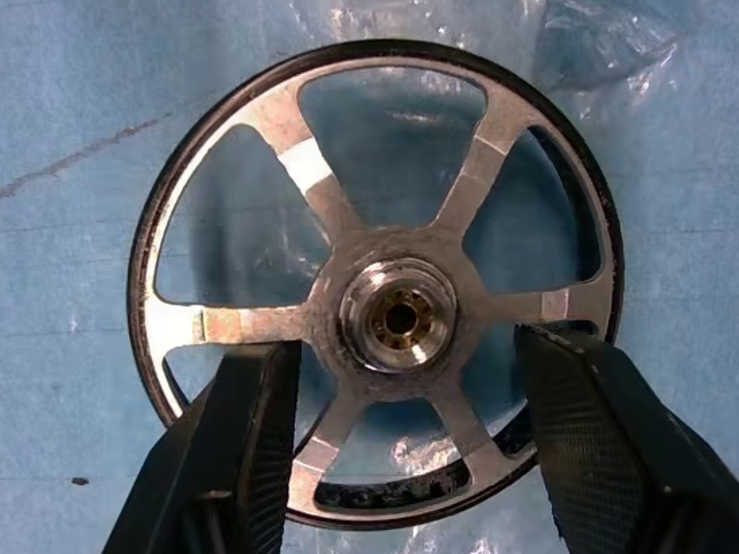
**Question:** Compute the norm of the vector from the spoked rotor located at (378, 280) to the spot at pixel (706, 539). (in metres) Leave out the unit.
**Answer:** 0.058

**Question:** The spot at pixel (73, 350) — depth? (in metres) Leave out the unit.
**Answer:** 0.124

**Question:** I'd like to know the distance between the spot at pixel (440, 309) and the spot at pixel (73, 350). (in metres) Leave out the unit.
**Answer:** 0.089

**Question:** How distant is the spot at pixel (408, 352) from the spot at pixel (592, 227)? (in metres) Leave out the unit.
**Answer:** 0.044

**Question:** From the viewpoint of this shot, is the spoked rotor located at (378, 280) under 0.2 m away?
**Answer:** Yes.

**Question:** Need depth of the spot at pixel (706, 539) from the camera. (in metres) Leave out the unit.
**Answer:** 0.060

**Question:** In this picture, how far from the camera is the spot at pixel (440, 309)? (in metres) Leave out the unit.
**Answer:** 0.095

**Question:** Distance of the spot at pixel (451, 483) from the lens? (in metres) Leave out the unit.
**Answer:** 0.107

